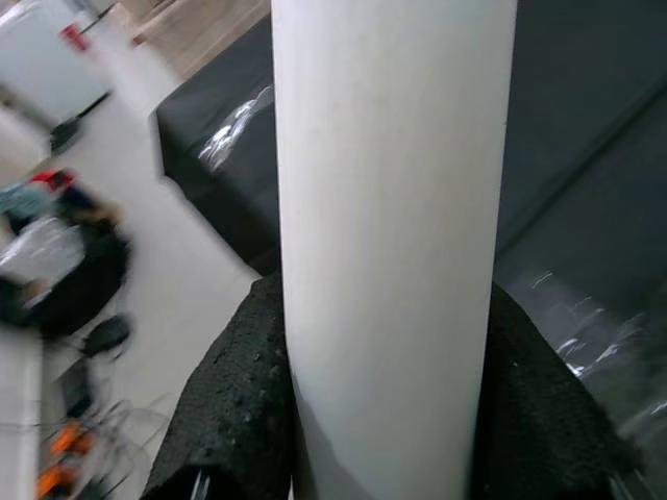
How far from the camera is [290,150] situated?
60 mm

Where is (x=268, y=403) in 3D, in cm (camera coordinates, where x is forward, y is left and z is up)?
(5.7, 0.9, -2.1)

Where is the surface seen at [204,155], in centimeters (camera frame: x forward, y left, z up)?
(51.5, 16.0, 11.3)

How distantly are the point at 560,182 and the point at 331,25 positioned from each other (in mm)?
221

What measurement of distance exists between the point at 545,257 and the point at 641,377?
6.8 cm

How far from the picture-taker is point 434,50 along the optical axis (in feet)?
0.172

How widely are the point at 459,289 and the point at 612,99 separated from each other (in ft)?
0.860

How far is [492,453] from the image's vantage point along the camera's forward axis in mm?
61

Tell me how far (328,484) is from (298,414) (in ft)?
0.037

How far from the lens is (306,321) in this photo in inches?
2.39

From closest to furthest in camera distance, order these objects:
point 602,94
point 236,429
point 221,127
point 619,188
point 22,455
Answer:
point 236,429, point 619,188, point 602,94, point 221,127, point 22,455

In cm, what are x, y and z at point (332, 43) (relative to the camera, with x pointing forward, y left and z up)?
(5.4, 0.0, 2.6)

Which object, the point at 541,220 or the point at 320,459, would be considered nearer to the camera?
the point at 320,459

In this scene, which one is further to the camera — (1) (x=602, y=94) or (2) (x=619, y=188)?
(1) (x=602, y=94)

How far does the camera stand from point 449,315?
58 mm

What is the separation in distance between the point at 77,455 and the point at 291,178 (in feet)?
4.133

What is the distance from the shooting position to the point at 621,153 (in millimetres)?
229

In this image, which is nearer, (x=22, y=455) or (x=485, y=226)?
(x=485, y=226)

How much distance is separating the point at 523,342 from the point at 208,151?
48.9 cm

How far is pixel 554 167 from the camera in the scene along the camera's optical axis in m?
0.243

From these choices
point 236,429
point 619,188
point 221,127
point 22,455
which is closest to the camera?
point 236,429

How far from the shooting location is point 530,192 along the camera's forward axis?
24.0cm

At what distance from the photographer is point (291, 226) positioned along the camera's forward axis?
62 millimetres
